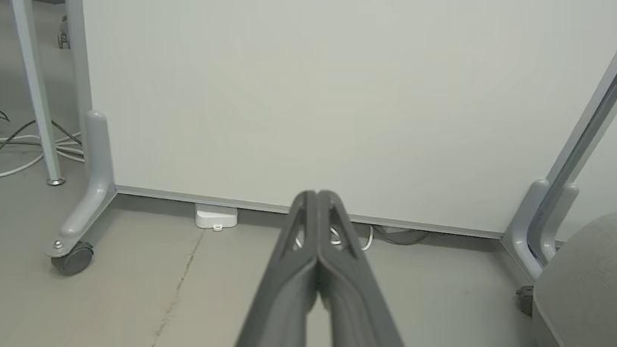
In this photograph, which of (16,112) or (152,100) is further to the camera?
(16,112)

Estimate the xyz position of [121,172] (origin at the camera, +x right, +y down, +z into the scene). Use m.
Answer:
(-0.396, -0.001, 0.796)

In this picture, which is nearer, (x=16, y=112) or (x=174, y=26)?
(x=174, y=26)

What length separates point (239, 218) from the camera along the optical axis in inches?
35.49

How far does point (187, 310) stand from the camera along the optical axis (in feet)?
2.16

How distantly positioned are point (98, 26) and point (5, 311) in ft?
1.65

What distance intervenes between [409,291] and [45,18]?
2.46 m

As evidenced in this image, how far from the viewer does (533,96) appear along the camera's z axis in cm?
70.3

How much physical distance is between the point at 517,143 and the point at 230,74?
0.61 meters

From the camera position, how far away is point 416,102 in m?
0.71

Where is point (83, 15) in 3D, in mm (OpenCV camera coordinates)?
(-384, -271, 637)

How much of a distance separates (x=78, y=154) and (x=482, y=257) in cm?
111.5

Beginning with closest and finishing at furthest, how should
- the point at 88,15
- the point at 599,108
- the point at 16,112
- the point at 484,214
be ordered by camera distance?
the point at 88,15 < the point at 599,108 < the point at 484,214 < the point at 16,112

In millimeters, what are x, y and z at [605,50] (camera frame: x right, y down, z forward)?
(567, -235, 655)

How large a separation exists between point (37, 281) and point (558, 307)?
909mm

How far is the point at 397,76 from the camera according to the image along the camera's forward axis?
686 millimetres

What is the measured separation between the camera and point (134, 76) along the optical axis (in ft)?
2.27

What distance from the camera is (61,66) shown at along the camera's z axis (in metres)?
1.67

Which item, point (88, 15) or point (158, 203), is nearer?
point (88, 15)

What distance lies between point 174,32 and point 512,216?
0.83 metres

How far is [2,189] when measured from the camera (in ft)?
2.82

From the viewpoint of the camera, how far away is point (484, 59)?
0.67 metres

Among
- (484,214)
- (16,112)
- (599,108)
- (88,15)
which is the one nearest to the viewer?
(88,15)
